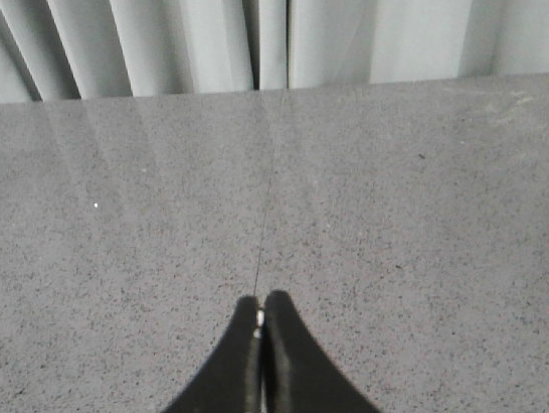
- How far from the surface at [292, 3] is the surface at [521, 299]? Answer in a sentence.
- It comes to 45.8 cm.
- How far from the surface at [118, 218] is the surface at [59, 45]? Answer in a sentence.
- It comes to 37.7 cm.
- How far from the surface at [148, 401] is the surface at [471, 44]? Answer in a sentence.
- It comes to 59.5 cm.
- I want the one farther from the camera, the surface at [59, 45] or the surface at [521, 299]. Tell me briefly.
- Farther: the surface at [59, 45]
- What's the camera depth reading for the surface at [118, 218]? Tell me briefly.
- About 52.3 cm from the camera.
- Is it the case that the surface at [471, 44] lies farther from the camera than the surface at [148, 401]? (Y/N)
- Y.
